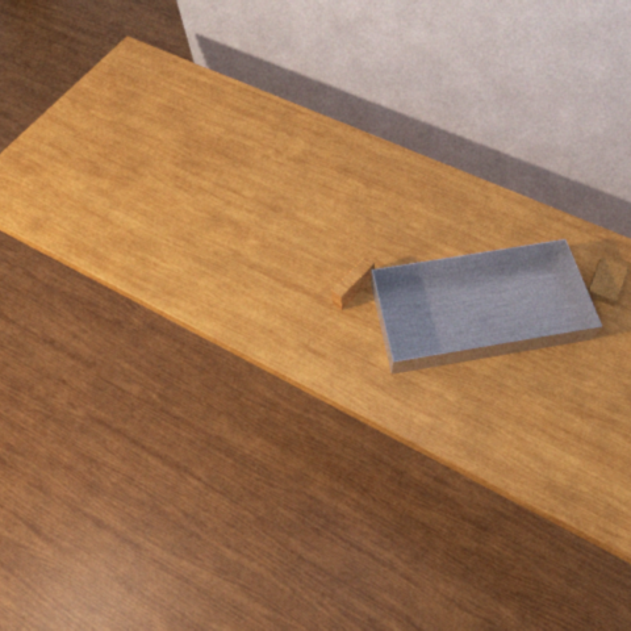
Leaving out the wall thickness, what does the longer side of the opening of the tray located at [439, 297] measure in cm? 32.5
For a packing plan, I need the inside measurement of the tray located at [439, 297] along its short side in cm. 16.2
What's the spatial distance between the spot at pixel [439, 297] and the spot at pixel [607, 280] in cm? 28.0
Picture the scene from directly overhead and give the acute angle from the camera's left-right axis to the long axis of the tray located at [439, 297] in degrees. 9
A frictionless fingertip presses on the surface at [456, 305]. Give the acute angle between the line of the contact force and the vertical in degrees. 0
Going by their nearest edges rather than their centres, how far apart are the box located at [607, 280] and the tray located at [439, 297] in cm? 1.9
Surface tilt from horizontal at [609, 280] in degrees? 0
